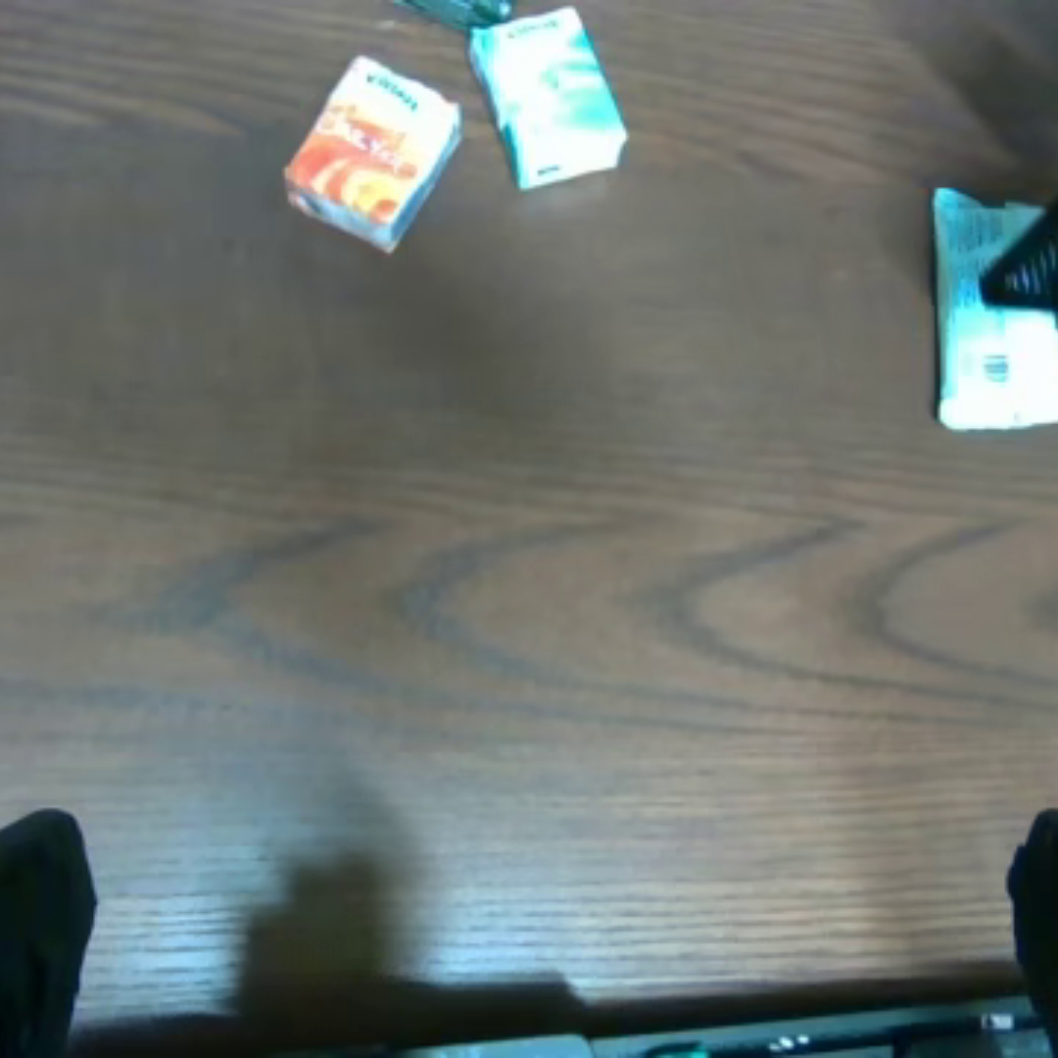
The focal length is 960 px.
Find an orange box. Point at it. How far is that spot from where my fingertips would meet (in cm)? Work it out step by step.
Where the fingertips would meet: pixel (531, 869), depth: about 9.5 cm
Orange box: pixel (380, 142), depth: about 41.8 cm
Forward = object depth - fingertip depth = 41.8 - 9.5 = 32.3 cm
Right of the fingertips: about -6.9 cm
Down from the fingertips: about -20.4 cm
Distance = sqrt(forward^2 + right^2 + down^2) = sqrt(32.3^2 + (-6.9)^2 + (-20.4)^2) = 38.8 cm
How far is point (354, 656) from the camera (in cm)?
39.9
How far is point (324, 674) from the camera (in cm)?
39.5
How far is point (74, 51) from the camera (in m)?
0.430
